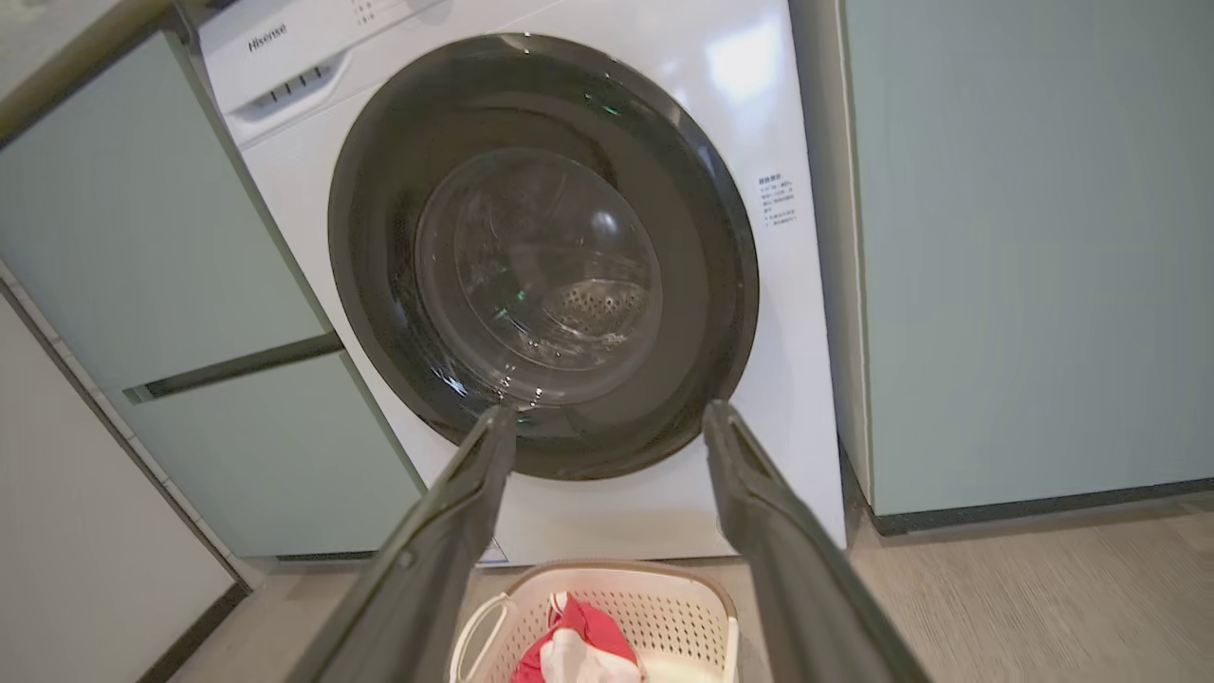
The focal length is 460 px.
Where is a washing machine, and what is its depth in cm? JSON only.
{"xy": [528, 164], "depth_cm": 48.5}
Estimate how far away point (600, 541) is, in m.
0.710
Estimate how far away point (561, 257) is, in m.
0.540
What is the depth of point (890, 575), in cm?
61.0
